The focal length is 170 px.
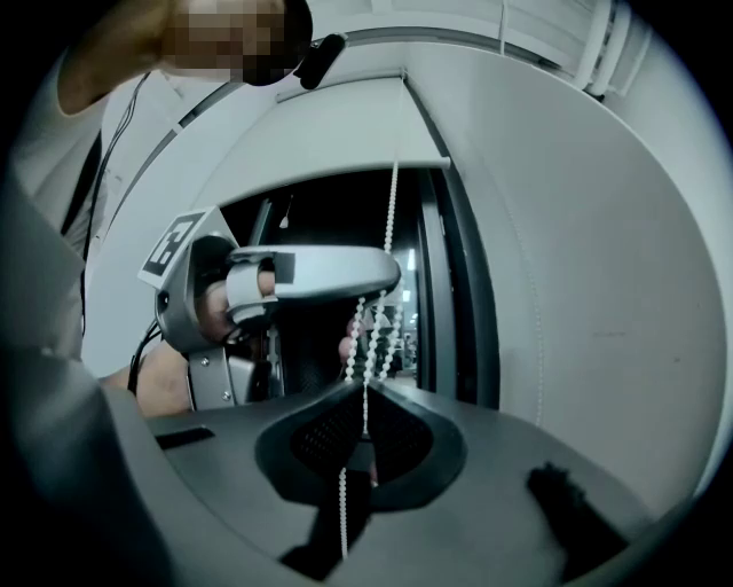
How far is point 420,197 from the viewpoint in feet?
1.04

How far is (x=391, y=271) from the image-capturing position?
0.355 feet

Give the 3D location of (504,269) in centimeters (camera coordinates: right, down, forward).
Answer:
(17.3, -3.1, 18.3)

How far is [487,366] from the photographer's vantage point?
0.615 feet

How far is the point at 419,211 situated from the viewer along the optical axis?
324mm

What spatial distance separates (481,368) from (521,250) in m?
0.15

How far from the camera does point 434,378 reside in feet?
0.78

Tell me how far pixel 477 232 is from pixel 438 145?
0.26 m

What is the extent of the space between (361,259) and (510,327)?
19.7cm

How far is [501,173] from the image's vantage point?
6.27 inches

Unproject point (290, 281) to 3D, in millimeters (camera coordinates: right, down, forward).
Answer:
(-42, -7, 90)

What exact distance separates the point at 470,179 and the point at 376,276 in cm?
29.6

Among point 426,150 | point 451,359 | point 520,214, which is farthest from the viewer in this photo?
point 426,150

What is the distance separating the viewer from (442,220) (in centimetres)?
30.4

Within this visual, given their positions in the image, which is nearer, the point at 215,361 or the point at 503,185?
the point at 215,361

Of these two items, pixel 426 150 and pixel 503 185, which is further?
pixel 426 150

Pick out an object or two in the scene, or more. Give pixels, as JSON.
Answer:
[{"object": "bead chain", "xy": [391, 218]}]

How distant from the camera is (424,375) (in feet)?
0.90
